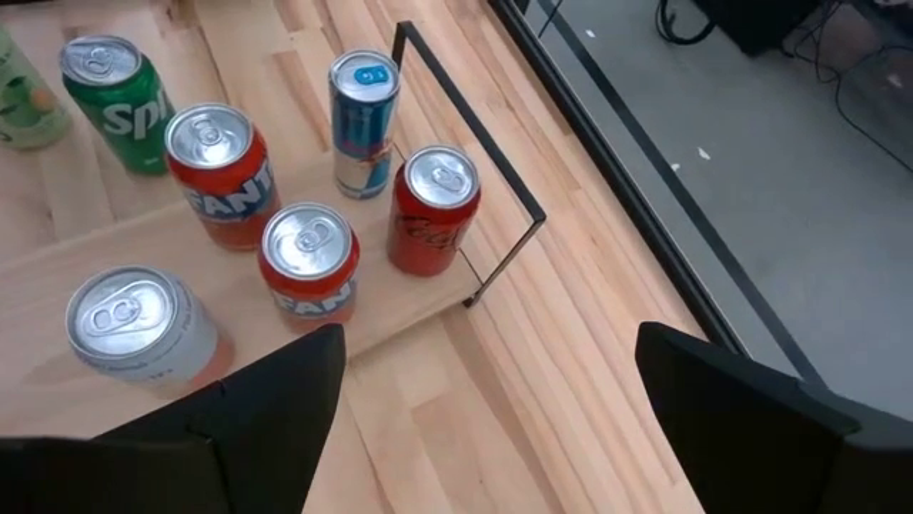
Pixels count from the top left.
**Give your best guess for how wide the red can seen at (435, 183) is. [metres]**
Roughly 0.061 m

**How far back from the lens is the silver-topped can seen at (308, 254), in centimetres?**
Roughly 29.2 cm

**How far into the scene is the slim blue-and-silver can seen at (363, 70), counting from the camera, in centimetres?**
Roughly 34.6 cm

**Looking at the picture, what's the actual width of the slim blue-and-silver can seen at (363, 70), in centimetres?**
Roughly 4.9 cm

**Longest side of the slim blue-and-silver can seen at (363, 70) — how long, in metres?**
Roughly 0.084 m

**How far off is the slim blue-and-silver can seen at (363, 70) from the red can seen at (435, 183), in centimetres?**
Roughly 10.4 cm

